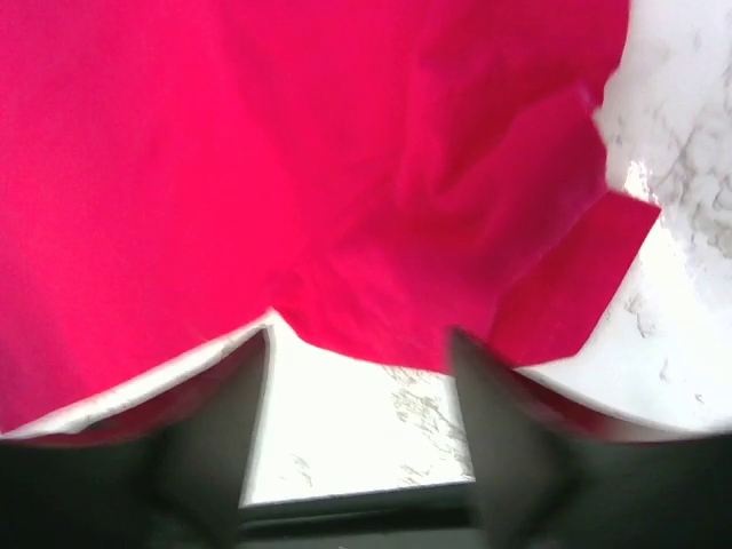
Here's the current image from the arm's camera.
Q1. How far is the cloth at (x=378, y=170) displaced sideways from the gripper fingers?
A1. right by 0.4 inches

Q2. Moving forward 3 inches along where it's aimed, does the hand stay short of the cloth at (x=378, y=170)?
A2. yep

